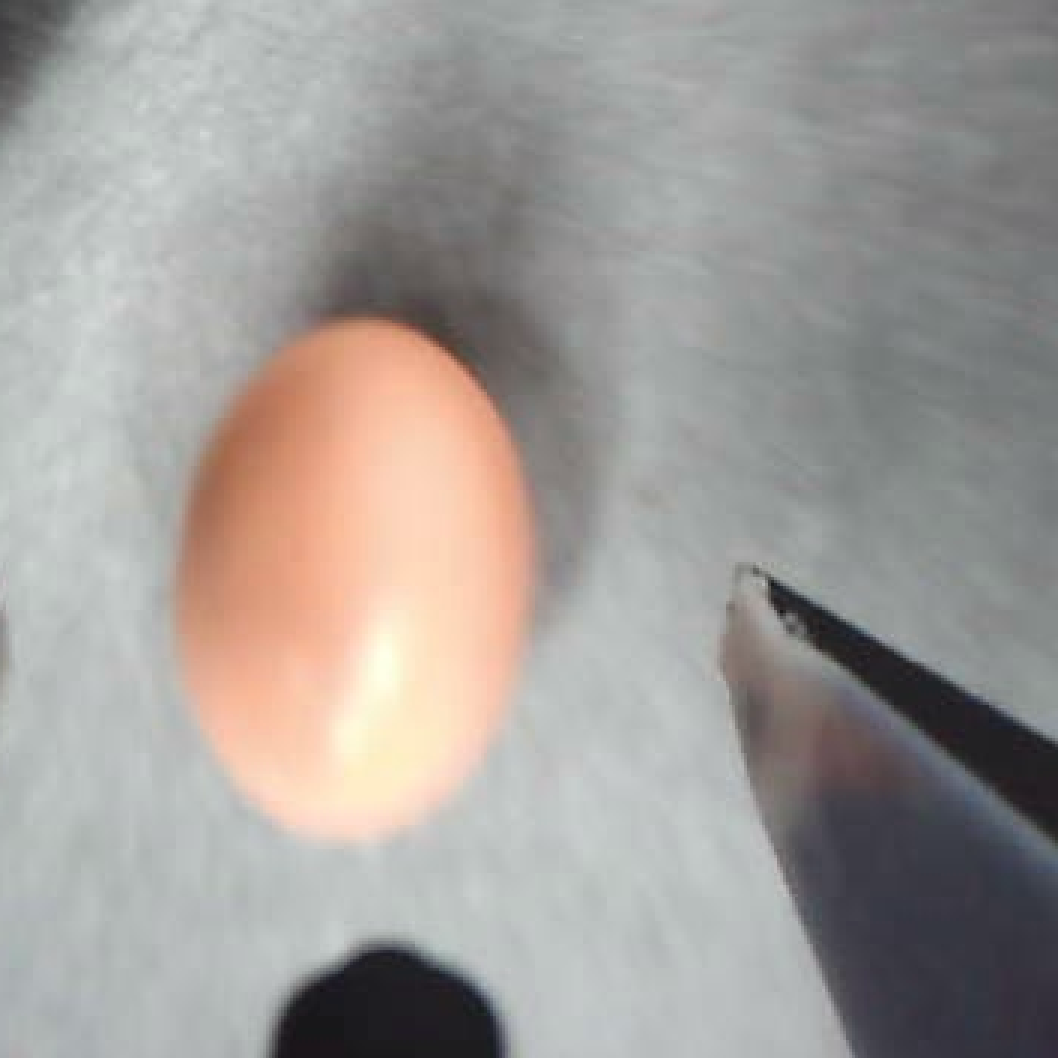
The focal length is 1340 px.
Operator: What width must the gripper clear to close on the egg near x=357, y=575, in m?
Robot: 0.043 m
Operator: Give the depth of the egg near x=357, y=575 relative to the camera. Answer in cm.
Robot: 15.2 cm
